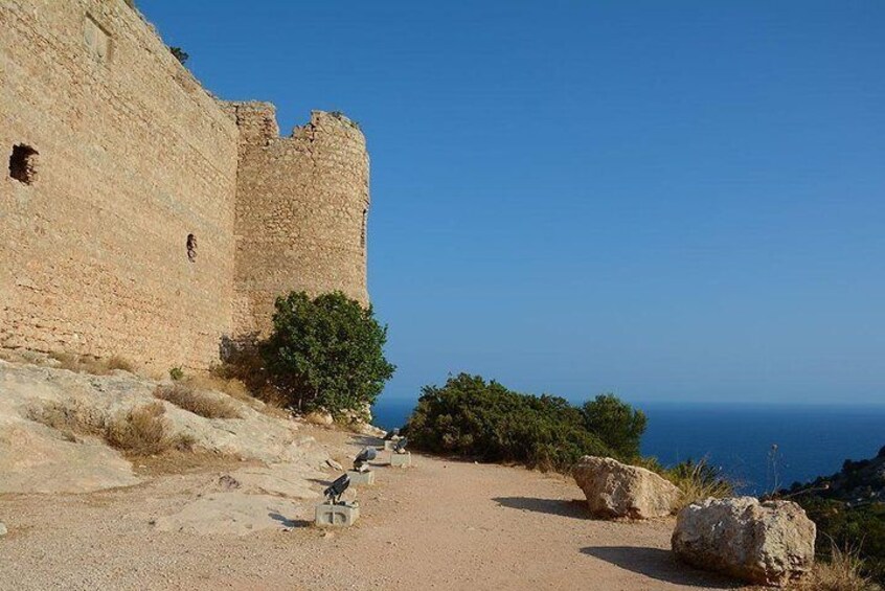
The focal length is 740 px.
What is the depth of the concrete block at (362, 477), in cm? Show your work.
Opposite edges: (348, 474), (374, 474)
Real size ≈ 34.9 cm
Size in the image = 374 − 348 = 26 px
Depth = focal length × real size ÷ size in the image = 740 × 34.9 ÷ 26 = 993.3 cm
